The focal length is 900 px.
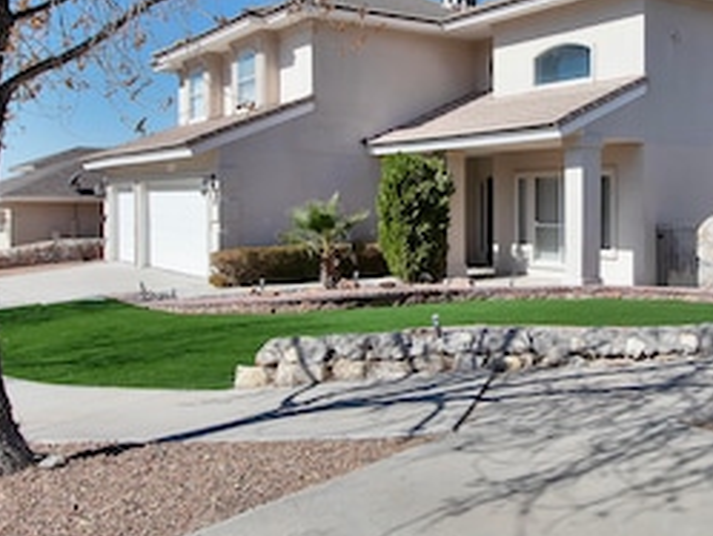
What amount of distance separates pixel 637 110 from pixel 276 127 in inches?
311

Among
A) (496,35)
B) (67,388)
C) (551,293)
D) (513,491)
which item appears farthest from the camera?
(496,35)

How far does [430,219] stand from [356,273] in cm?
232

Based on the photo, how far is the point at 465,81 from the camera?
22237 millimetres

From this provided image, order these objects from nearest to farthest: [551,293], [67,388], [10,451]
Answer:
[10,451]
[67,388]
[551,293]

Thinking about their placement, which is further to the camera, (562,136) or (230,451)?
(562,136)

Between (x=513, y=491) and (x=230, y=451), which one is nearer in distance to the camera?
(x=513, y=491)

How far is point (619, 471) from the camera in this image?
5.05 metres

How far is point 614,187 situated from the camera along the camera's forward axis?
16.9 metres

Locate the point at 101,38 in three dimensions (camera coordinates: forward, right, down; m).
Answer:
(5.90, -1.53, -1.44)

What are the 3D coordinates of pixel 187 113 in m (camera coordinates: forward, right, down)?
(27.77, -4.79, -4.64)

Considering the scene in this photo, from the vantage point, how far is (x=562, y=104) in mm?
16553

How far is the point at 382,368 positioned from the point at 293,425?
1884 millimetres

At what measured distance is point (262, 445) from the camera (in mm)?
6216

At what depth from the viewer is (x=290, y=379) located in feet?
28.1

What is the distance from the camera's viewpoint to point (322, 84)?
20.3m

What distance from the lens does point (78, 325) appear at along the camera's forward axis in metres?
14.3

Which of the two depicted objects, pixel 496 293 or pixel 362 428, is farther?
pixel 496 293

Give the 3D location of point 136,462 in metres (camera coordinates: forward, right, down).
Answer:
(5.93, -1.28, 1.17)

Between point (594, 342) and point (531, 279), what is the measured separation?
9.15m

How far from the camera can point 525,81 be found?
1920cm

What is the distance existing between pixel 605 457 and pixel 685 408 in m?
1.28

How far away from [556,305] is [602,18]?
742 centimetres
